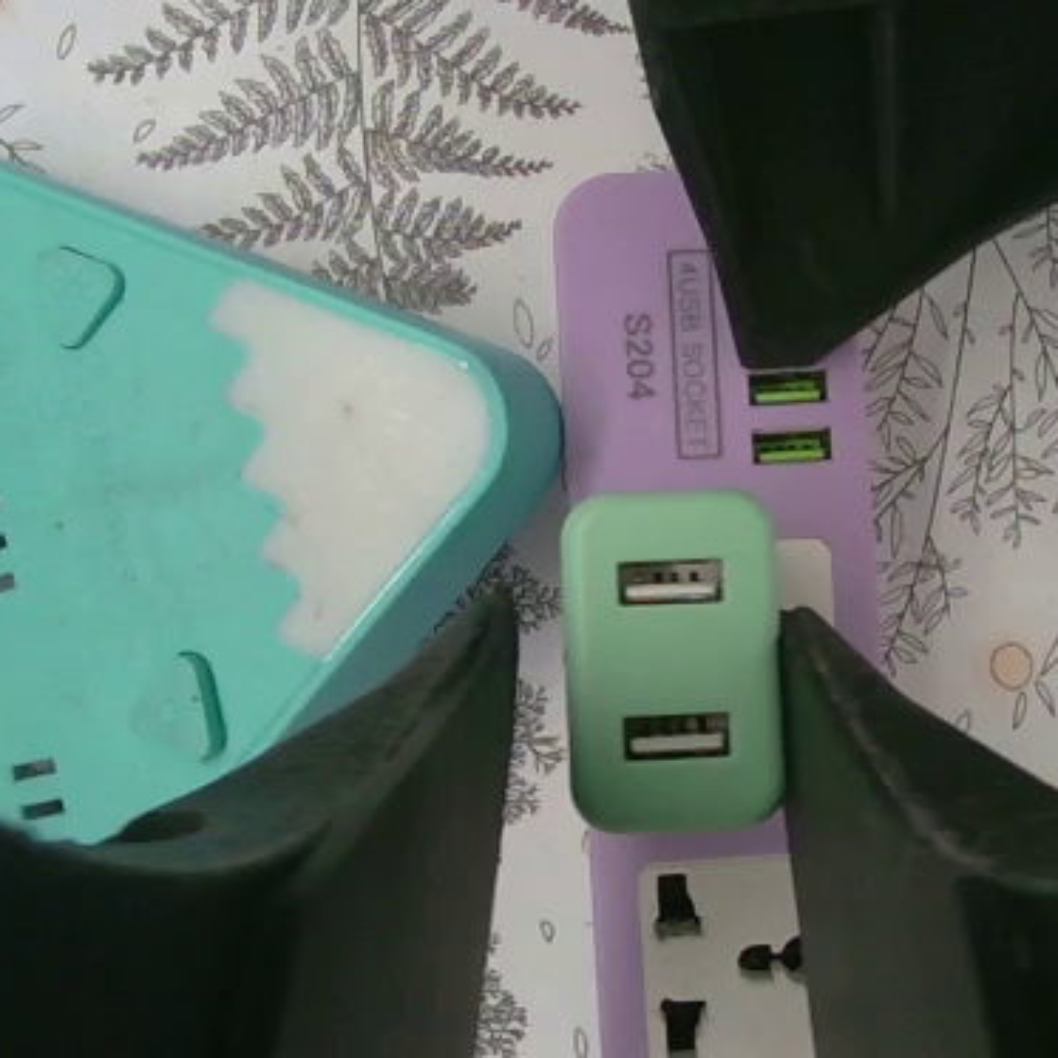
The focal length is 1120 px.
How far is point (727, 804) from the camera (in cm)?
13.0
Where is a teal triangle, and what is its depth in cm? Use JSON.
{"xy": [55, 463], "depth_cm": 17.0}
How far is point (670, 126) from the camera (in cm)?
12.0
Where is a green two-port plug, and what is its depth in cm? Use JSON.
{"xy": [670, 656], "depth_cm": 13.1}
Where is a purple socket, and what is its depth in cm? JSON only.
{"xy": [693, 1031], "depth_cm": 17.5}
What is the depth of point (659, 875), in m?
0.176
